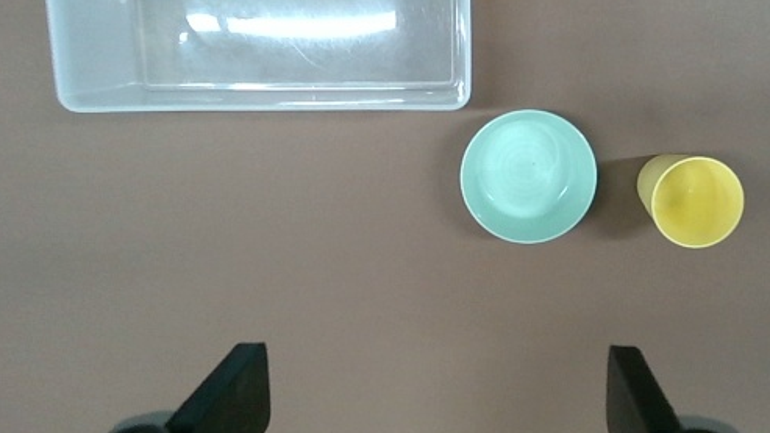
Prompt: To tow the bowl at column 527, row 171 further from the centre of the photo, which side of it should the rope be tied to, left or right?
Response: right

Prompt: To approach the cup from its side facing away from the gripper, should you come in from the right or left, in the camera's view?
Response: right

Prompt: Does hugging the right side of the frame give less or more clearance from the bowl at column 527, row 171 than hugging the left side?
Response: less

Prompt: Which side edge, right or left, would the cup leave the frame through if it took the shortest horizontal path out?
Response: right

